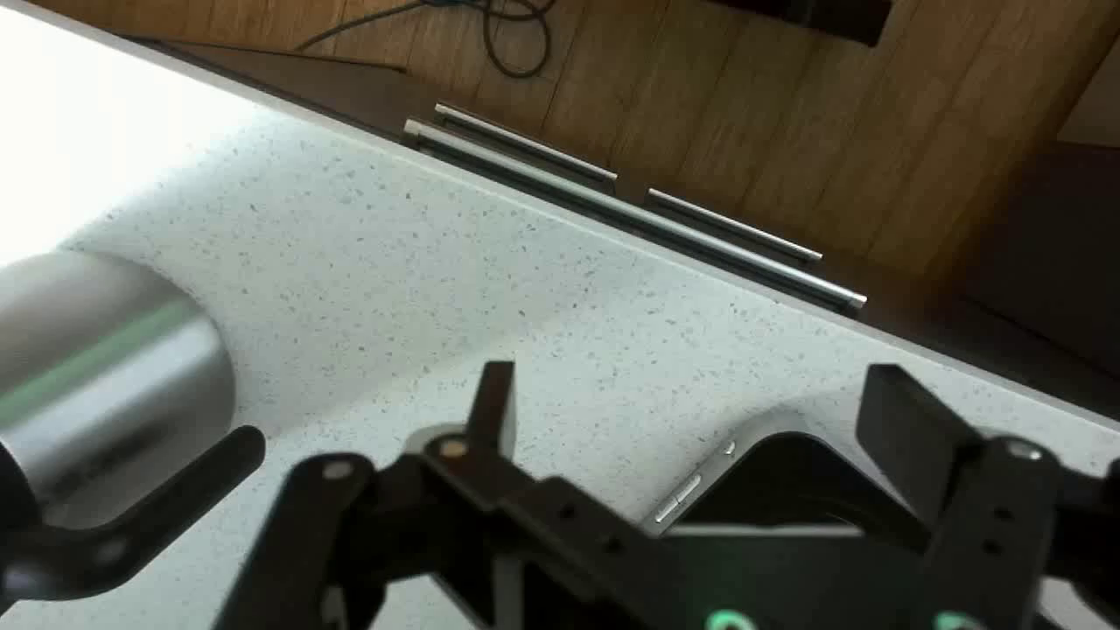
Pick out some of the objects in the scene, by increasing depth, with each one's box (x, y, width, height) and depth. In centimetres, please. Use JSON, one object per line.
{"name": "stainless steel kettle", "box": [0, 252, 264, 361], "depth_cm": 30.6}
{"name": "black smartphone", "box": [646, 430, 282, 121], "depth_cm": 37.4}

